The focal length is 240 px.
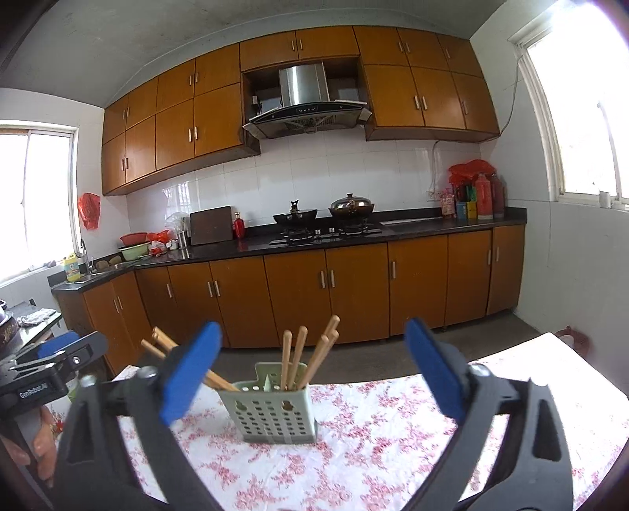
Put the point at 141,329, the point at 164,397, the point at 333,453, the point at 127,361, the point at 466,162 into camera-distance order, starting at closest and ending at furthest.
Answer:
1. the point at 164,397
2. the point at 333,453
3. the point at 127,361
4. the point at 141,329
5. the point at 466,162

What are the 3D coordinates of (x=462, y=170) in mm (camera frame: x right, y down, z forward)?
(1234, -718, 1632)

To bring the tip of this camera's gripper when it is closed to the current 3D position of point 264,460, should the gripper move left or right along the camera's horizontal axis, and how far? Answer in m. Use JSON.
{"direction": "left", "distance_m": 0.077}

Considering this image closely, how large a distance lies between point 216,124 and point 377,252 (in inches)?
56.41

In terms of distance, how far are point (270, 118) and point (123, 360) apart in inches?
78.73

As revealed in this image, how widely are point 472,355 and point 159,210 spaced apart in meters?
2.869

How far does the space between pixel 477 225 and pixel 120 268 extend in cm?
260.3

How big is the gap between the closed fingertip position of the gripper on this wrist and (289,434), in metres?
0.305

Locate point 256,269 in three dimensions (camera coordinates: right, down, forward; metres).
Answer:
(-0.349, 0.075, 1.459)

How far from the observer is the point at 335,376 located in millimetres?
1301

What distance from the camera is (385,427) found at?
0.321m

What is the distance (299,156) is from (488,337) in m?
1.997

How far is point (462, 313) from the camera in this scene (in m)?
1.453

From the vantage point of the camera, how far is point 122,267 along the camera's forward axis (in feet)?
4.869

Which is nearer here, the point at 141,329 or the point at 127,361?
the point at 127,361

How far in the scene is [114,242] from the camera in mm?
1836

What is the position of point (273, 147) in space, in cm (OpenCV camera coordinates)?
(-33.2, -89.9, 183.4)

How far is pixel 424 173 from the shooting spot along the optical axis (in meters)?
1.794

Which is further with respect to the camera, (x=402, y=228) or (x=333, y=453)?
(x=402, y=228)

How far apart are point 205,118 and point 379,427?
1.947m

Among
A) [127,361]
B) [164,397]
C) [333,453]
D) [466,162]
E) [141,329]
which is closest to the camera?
[164,397]

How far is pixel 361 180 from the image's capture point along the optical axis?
1848 mm

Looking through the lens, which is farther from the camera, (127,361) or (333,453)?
(127,361)

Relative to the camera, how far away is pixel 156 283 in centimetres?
153.9

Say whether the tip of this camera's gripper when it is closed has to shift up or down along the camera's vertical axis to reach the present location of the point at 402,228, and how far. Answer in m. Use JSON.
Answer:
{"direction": "up", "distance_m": 0.220}

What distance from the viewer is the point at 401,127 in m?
1.415

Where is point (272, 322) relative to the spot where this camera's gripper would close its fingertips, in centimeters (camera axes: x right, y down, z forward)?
(-26.9, 39.6, 140.8)
